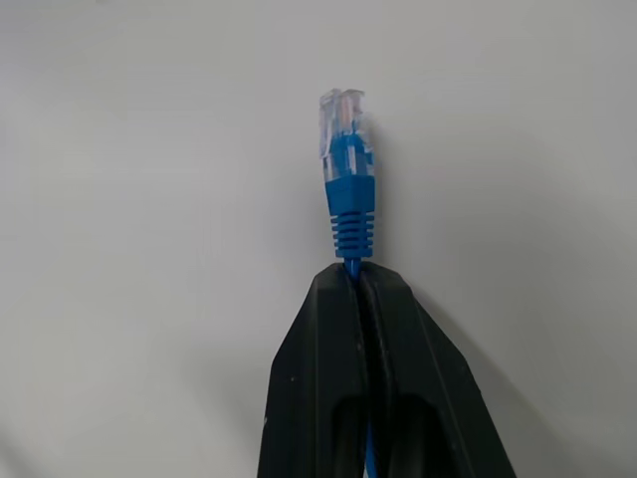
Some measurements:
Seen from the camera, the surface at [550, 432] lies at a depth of 3 inches.
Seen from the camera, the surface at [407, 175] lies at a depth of 4 inches.
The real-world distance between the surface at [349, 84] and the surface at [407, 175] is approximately 1 inch.
